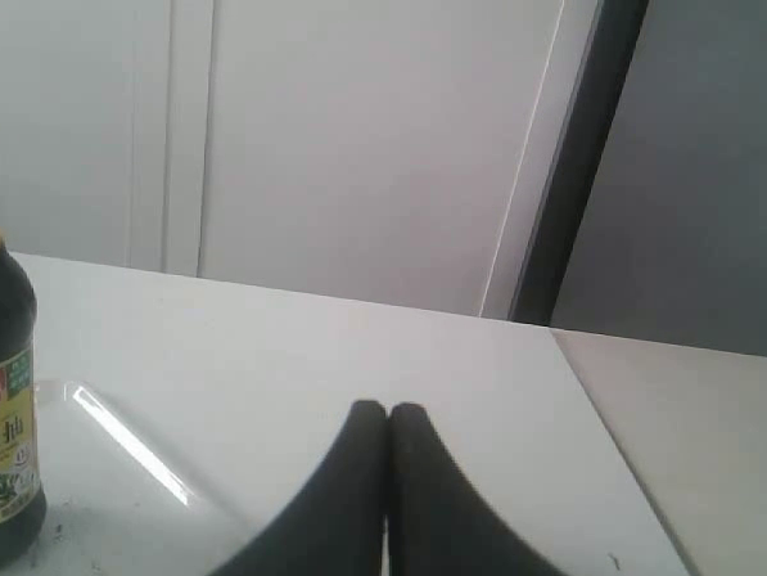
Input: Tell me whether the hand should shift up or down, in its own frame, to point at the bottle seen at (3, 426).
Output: down
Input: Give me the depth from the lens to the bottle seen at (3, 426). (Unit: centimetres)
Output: around 31.8 cm
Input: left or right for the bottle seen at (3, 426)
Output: left
